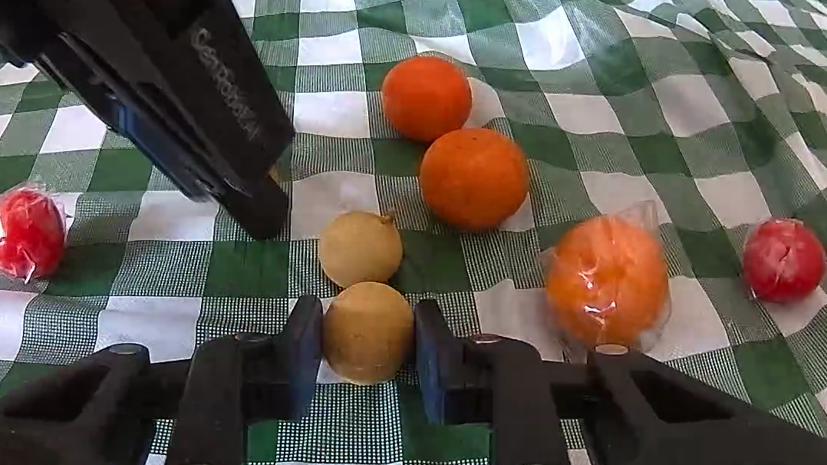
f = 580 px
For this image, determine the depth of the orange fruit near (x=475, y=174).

Approximately 18.5 cm.

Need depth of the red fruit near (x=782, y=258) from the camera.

16.0 cm, roughly.

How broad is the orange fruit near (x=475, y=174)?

I'd say 3.7 cm.

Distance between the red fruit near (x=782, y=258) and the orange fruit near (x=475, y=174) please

Just about 11.5 cm.

